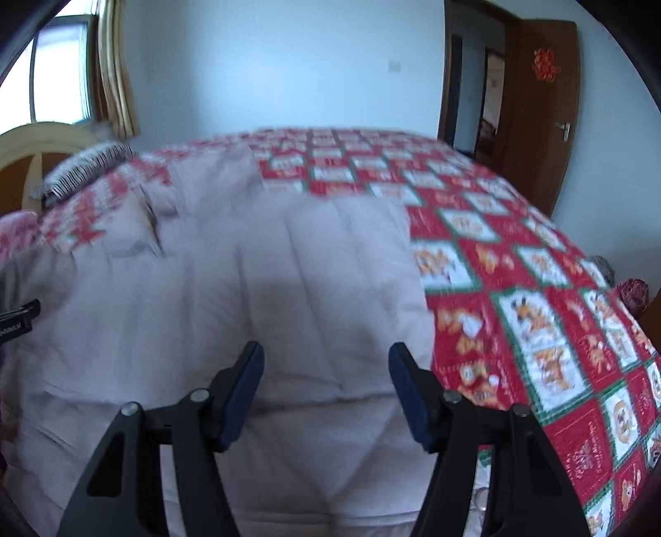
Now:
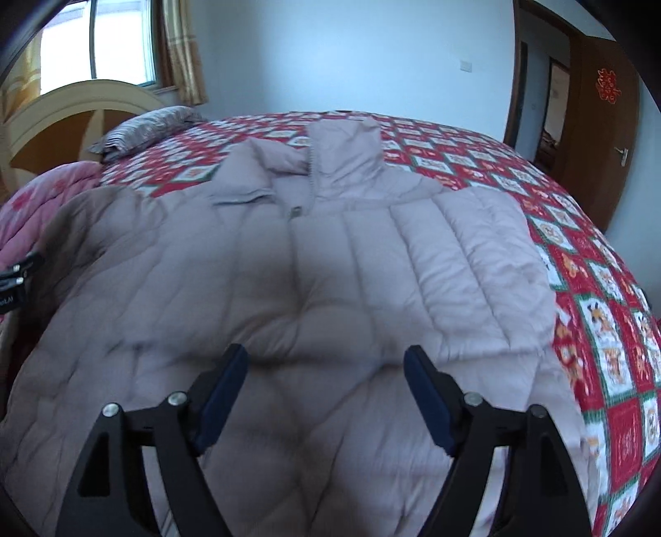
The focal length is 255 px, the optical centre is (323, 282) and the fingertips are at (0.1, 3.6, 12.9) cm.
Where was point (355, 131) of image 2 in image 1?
[219, 164]
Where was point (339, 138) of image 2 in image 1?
[203, 174]
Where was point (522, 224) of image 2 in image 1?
[392, 229]
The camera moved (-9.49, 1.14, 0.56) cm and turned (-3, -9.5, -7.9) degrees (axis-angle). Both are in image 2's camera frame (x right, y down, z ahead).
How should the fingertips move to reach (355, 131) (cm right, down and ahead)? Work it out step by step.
In image 1: (219, 164)
Lens distortion: too large to triangulate
Estimated depth ≈ 26.4 cm
Right of the camera ≈ 3.9 cm
Down from the camera ≈ -18.2 cm
From the fingertips = (right, down, depth) - fingertips = (3.9, -18.2, 26.4) - (0.1, 3.6, 12.9) = (3.8, -21.8, 13.5) cm
Would the fingertips close on that exact spot? no
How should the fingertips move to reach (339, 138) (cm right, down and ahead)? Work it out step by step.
In image 1: (203, 174)
Lens distortion: too large to triangulate
Estimated depth ≈ 25.8 cm
Right of the camera ≈ 1.9 cm
Down from the camera ≈ -16.5 cm
From the fingertips = (right, down, depth) - fingertips = (1.9, -16.5, 25.8) - (0.1, 3.6, 12.9) = (1.8, -20.1, 12.9) cm
Would the fingertips close on that exact spot? no
